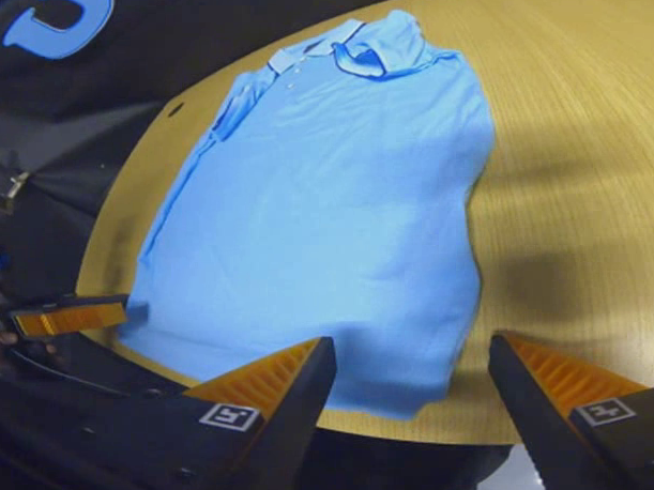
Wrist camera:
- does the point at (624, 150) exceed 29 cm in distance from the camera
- no
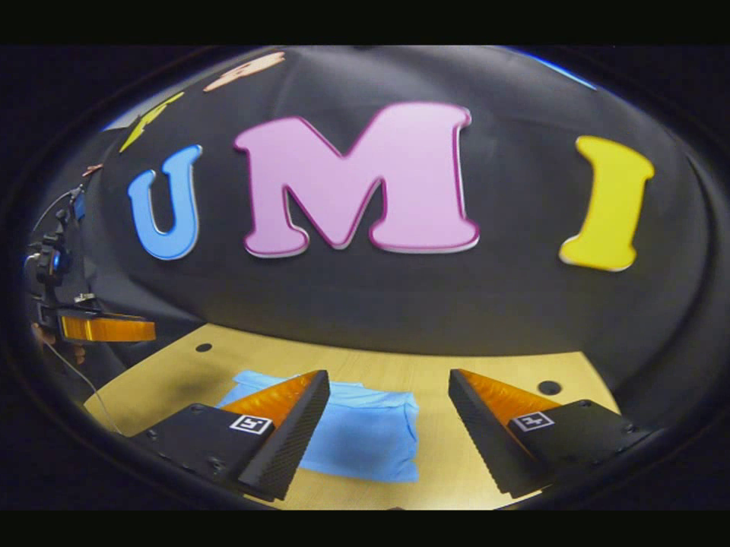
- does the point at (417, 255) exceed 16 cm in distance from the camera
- yes
